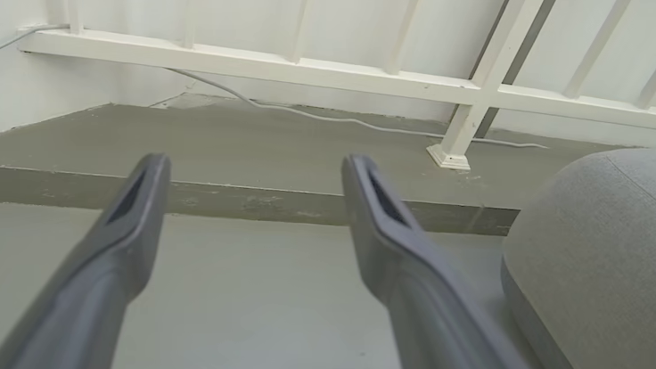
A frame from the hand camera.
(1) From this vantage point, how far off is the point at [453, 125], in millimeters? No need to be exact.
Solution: About 958 millimetres.
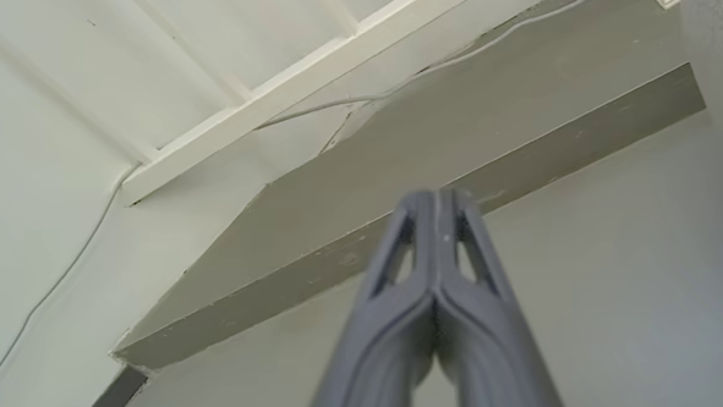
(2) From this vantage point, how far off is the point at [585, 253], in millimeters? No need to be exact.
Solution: About 639 millimetres.
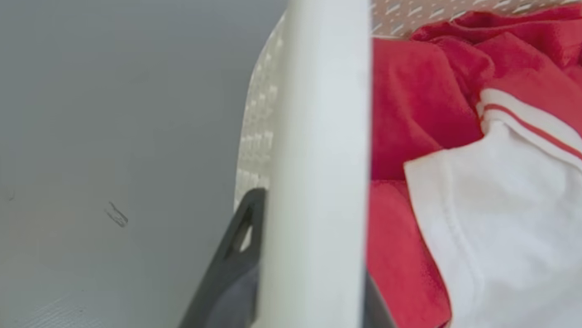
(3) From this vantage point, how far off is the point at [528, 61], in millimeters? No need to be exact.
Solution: About 159 millimetres.
